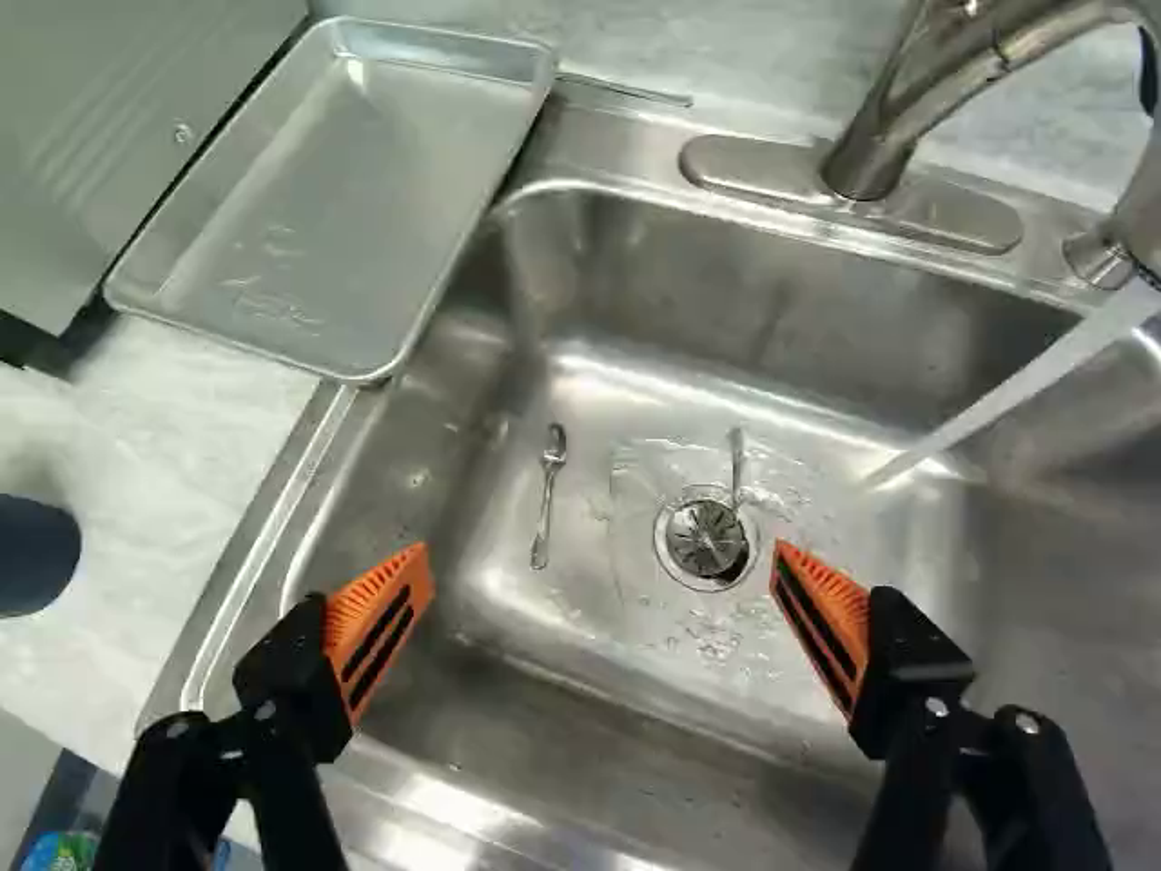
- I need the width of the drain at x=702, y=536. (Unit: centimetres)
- About 9.8 cm
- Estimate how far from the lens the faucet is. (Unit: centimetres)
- About 19.9 cm
